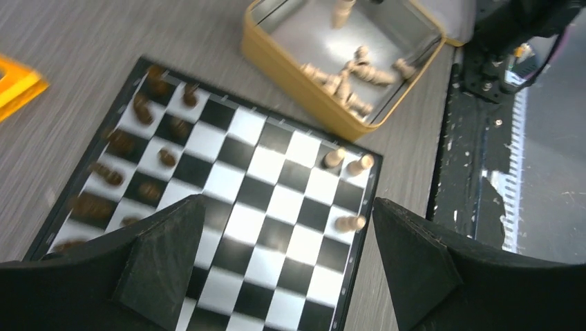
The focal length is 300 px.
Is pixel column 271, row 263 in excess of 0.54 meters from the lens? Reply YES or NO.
NO
